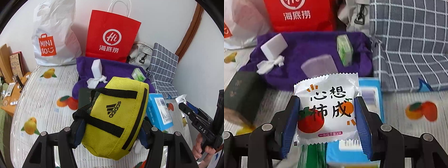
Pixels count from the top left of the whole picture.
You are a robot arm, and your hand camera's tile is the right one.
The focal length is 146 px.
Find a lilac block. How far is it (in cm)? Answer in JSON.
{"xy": [319, 65], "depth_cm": 37.6}
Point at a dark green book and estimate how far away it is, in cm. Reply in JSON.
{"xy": [241, 98], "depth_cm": 25.8}
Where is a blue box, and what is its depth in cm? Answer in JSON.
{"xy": [357, 150], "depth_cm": 17.5}
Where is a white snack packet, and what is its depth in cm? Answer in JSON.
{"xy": [327, 107], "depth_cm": 11.2}
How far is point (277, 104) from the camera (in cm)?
31.5
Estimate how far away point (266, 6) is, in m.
0.448
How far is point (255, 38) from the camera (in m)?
0.487
